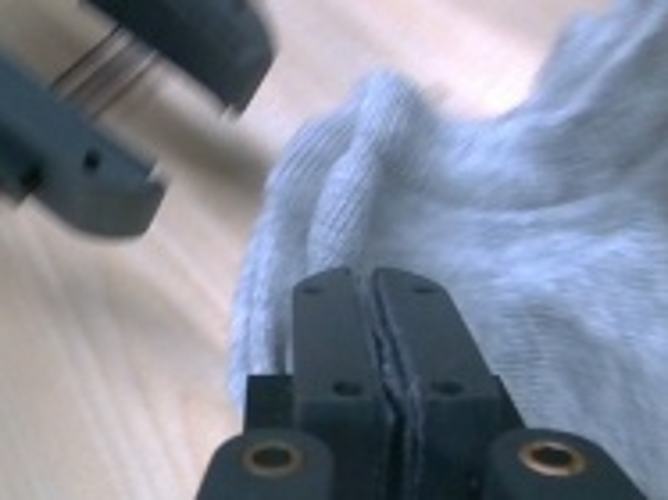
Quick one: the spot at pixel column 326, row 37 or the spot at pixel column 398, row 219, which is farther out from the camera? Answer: The spot at pixel column 326, row 37
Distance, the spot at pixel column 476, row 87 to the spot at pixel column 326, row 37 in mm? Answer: 43 mm
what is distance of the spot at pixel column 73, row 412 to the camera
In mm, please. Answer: 160 mm
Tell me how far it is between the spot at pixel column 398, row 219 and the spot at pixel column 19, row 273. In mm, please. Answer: 103 mm
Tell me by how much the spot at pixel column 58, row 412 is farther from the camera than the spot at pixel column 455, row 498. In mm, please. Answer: 88 mm
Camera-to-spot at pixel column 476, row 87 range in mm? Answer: 167 mm
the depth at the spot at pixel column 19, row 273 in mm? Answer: 185 mm
